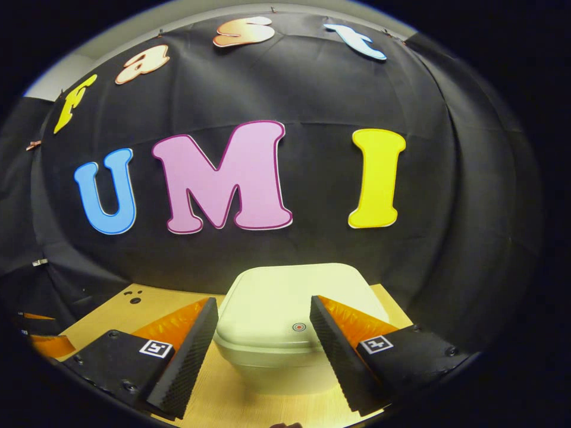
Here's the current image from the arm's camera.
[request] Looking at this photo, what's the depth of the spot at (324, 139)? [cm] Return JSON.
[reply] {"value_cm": 40.8}
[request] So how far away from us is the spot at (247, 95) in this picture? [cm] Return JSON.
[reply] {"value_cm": 36.9}
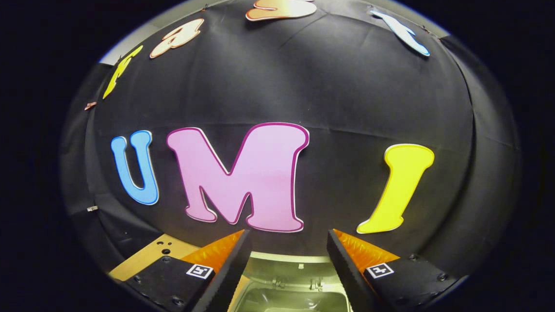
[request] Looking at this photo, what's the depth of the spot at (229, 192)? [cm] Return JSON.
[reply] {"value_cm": 33.5}
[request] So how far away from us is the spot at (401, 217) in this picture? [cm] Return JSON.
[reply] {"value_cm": 29.3}
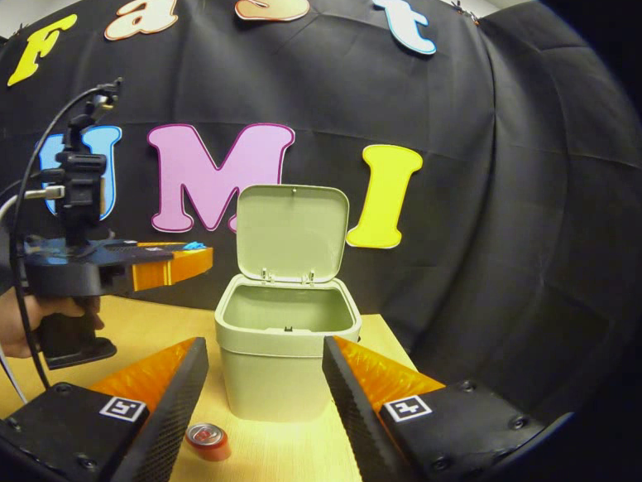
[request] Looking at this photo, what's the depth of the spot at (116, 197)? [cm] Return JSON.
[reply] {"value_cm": 51.1}
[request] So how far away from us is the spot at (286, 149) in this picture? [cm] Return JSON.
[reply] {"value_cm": 54.9}
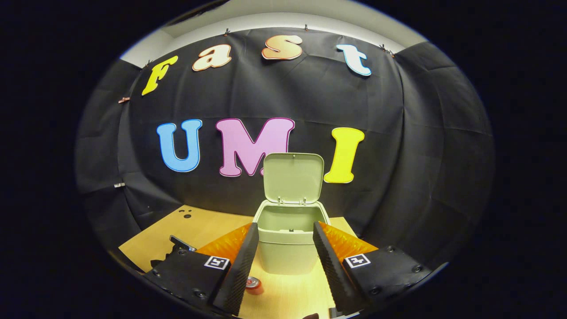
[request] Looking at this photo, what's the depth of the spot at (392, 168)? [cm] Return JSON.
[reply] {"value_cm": 60.1}
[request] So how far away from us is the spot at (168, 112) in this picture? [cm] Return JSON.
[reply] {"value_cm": 51.7}
